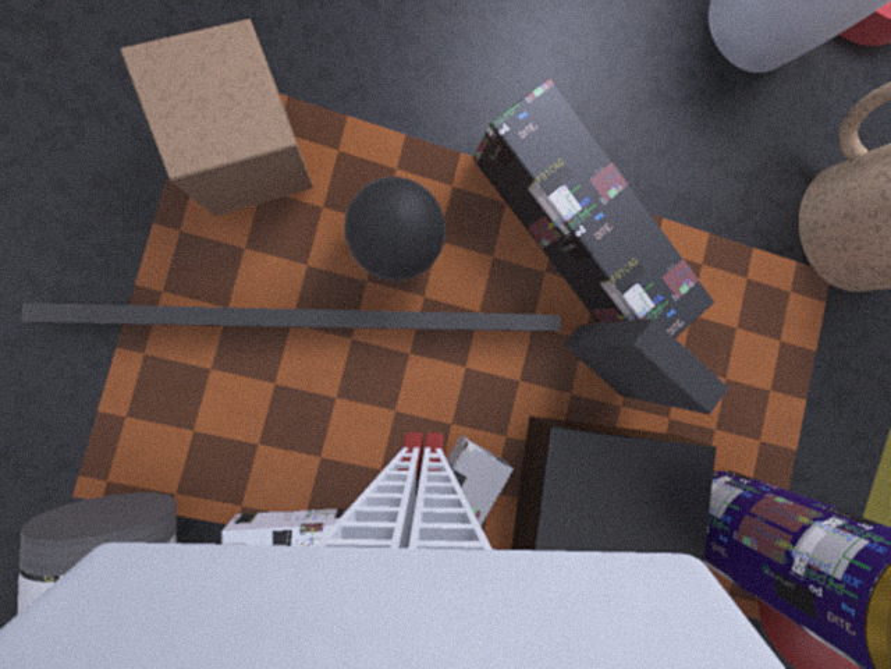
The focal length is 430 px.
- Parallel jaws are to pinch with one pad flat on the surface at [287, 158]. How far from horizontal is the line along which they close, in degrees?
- 0 degrees.
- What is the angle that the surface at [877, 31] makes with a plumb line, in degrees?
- 0 degrees.
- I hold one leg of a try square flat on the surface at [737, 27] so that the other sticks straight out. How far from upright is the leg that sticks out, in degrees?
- 83 degrees.
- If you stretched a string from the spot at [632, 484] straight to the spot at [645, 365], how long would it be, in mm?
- 79 mm.
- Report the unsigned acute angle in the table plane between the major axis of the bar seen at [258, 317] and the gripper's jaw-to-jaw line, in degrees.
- 0 degrees.
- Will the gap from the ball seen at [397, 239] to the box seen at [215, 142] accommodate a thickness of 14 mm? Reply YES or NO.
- YES.
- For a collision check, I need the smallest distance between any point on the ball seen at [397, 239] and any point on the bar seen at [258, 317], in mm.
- 18 mm.
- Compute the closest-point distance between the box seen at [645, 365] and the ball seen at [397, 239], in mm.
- 102 mm.
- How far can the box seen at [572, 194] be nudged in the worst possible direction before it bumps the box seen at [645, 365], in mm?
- 6 mm.
